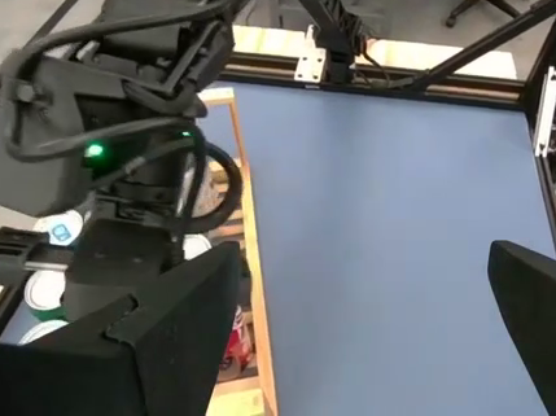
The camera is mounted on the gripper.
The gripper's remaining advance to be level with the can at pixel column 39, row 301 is 26 cm.
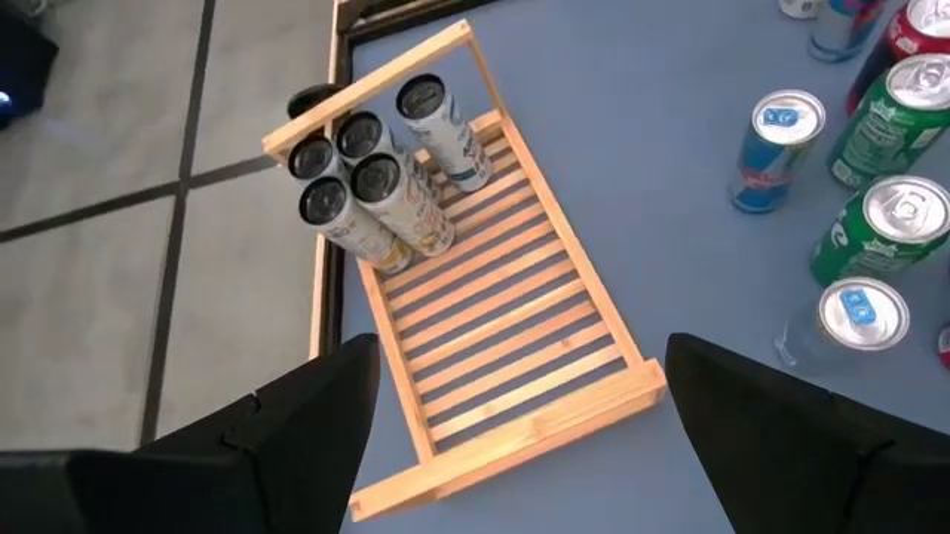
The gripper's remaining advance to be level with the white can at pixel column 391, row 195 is 37 cm.
